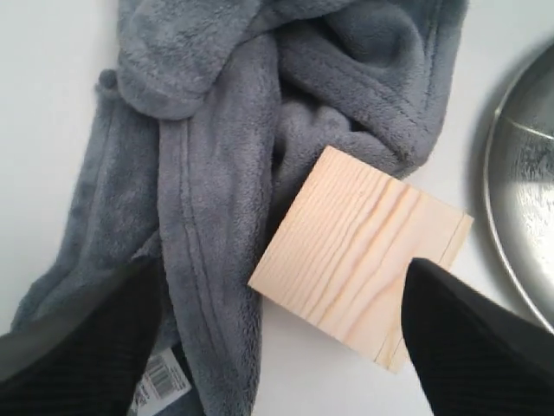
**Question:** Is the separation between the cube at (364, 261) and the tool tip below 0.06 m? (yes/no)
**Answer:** No

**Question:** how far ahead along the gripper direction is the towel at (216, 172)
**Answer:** 0.14 m in the pointing direction.

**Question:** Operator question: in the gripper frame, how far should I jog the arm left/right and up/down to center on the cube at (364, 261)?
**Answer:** It's 0.04 m to the right and 0.03 m down.

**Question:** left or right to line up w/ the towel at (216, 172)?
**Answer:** Left for the towel at (216, 172).

